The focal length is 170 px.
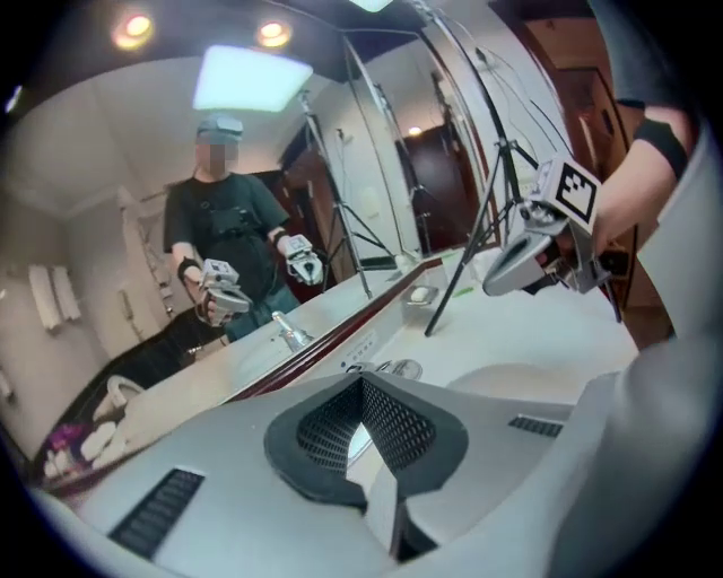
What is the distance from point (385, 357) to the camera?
0.381 meters

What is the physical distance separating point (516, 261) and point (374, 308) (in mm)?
281

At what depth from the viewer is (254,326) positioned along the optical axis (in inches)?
28.22

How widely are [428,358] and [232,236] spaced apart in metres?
0.831

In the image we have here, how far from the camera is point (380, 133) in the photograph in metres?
0.709

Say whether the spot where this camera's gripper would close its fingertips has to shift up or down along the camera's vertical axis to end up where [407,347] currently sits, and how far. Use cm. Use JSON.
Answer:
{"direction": "down", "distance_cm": 9.5}

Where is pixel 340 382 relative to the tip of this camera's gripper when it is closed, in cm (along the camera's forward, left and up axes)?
(-1.4, 1.9, -0.5)

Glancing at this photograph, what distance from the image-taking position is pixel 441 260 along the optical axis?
0.548m

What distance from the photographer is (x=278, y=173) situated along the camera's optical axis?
5.154 ft

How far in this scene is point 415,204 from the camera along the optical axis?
2.604ft

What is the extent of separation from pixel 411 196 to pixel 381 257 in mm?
397

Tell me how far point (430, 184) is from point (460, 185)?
0.139 m

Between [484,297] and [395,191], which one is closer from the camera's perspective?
[484,297]

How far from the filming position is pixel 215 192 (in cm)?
53.3

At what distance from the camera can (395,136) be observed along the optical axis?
2.227 ft

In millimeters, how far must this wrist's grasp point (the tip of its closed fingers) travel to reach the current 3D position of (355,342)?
242

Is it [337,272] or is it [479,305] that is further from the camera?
[337,272]

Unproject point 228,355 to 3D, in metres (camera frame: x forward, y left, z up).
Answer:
(0.575, 0.534, -0.281)

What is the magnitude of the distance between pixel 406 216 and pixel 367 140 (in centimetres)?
47.7

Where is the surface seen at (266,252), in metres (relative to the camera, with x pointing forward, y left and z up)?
(0.742, 0.438, 0.164)

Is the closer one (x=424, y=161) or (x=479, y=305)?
(x=479, y=305)

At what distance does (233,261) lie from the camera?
2.060 feet

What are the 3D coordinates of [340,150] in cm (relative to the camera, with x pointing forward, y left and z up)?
(85.5, 10.7, 81.4)

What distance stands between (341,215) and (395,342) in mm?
520

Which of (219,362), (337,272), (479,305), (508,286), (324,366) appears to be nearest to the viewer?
(508,286)

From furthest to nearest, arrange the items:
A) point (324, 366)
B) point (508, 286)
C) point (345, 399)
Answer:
point (324, 366)
point (508, 286)
point (345, 399)

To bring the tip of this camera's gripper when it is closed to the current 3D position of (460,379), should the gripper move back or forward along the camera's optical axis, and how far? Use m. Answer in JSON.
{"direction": "forward", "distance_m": 0.162}
